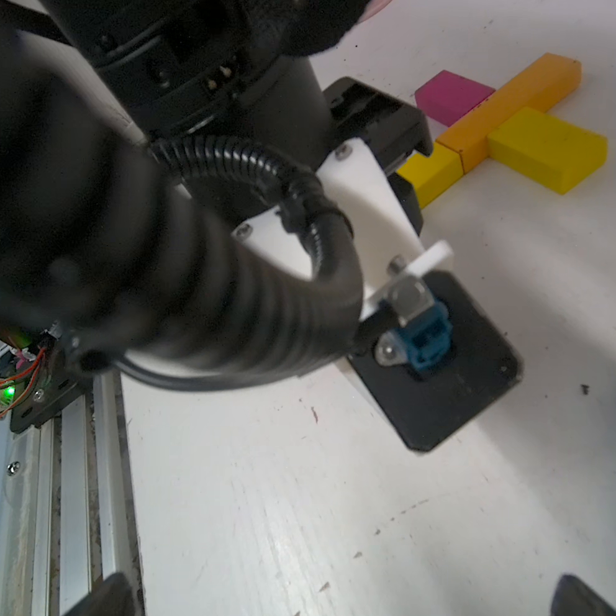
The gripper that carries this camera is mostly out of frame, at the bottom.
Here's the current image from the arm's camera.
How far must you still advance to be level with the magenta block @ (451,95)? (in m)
0.283 m
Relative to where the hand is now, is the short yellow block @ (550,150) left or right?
Right
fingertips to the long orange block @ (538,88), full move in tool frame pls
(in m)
Right: 0.126 m, then up: 0.112 m, then forward: 0.241 m
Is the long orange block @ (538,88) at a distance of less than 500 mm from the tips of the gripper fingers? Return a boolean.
True
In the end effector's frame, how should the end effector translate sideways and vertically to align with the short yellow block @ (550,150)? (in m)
Right: 0.119 m, then up: 0.081 m
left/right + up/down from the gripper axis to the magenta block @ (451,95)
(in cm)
Right: 8.2 cm, then up: 11.1 cm
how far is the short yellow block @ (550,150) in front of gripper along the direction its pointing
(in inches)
7.6 in
